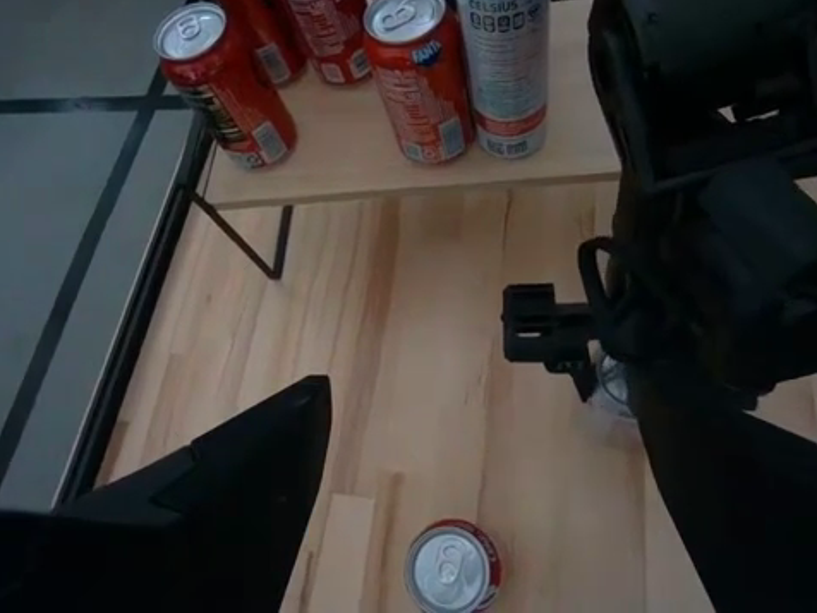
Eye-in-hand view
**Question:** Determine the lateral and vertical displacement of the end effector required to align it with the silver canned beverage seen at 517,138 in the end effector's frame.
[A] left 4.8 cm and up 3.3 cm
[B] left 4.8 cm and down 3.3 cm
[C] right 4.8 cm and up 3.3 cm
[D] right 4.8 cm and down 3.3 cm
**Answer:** C

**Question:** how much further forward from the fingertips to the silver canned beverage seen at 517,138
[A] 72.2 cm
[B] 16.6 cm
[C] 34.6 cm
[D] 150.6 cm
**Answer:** C

